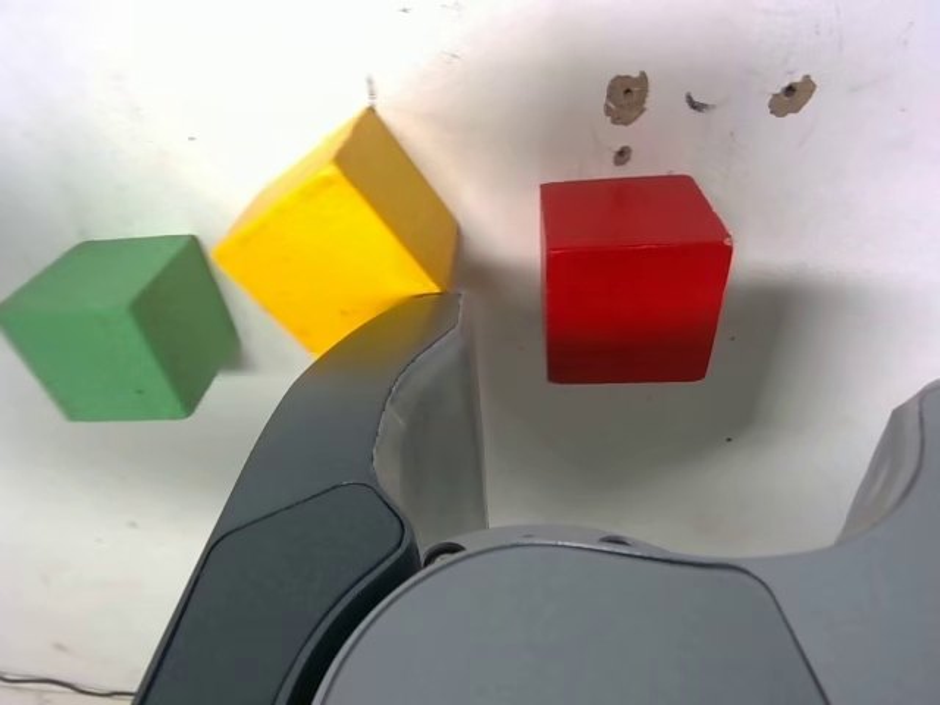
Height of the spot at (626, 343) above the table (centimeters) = 4.1
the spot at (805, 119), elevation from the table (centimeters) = 0.0
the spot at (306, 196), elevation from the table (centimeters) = 3.9
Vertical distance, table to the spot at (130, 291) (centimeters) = 3.2
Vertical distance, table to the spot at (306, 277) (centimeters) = 4.0
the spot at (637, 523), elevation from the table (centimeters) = 0.0
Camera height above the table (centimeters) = 15.3
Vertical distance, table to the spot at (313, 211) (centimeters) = 4.0
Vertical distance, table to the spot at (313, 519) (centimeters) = 11.1
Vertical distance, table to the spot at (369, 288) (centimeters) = 4.0
